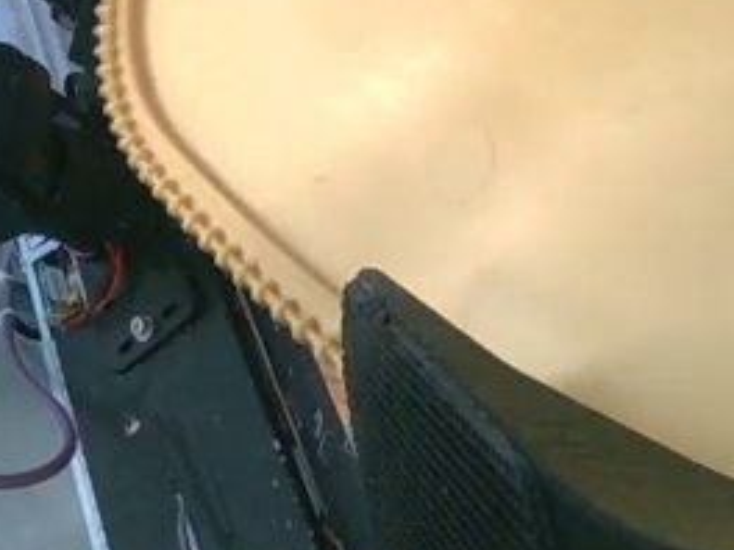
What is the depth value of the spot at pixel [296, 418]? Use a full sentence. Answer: As far as I can tell, the spot at pixel [296, 418] is 59.1 cm from the camera.
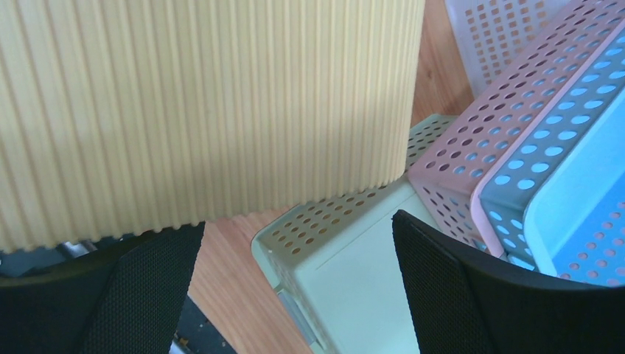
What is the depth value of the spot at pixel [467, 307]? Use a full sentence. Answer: As far as I can tell, the spot at pixel [467, 307] is 7.9 cm from the camera.
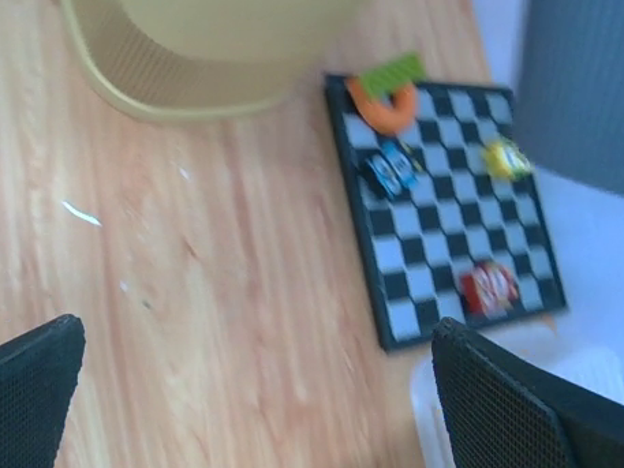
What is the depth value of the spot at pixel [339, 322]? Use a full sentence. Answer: As far as I can tell, the spot at pixel [339, 322] is 61.2 cm from the camera.
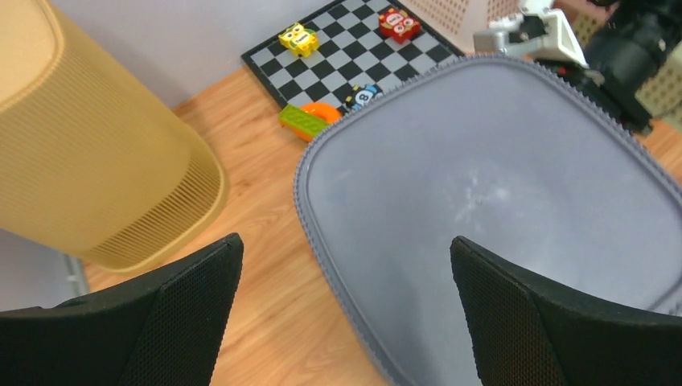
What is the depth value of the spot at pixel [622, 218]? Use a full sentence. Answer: As far as I can tell, the spot at pixel [622, 218] is 19.4 cm from the camera.
